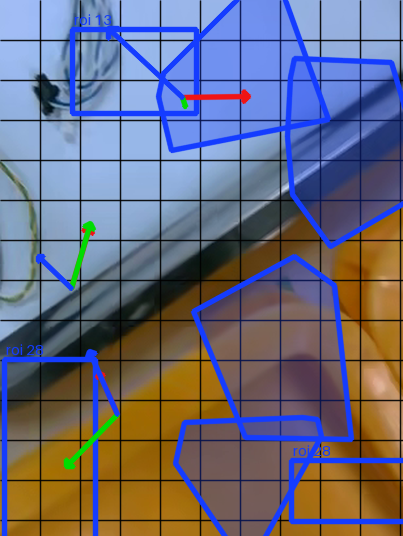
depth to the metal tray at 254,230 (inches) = 7.0
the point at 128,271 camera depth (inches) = 7.9
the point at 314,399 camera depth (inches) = 8.6
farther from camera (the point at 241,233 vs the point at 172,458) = point at 172,458
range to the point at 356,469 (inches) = 8.8
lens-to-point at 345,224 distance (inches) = 8.2
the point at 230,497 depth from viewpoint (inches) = 8.8
